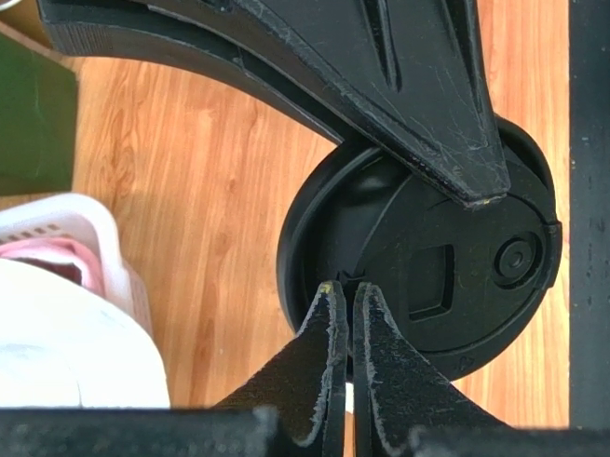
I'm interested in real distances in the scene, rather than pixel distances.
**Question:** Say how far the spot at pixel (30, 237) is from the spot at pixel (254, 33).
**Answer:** They're about 0.337 meters apart.

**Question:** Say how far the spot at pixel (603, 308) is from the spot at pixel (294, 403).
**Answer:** They're about 0.381 meters apart.

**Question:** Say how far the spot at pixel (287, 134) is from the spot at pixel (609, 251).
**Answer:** They're about 0.261 meters apart.

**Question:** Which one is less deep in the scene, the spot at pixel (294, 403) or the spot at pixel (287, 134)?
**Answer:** Looks like the spot at pixel (294, 403).

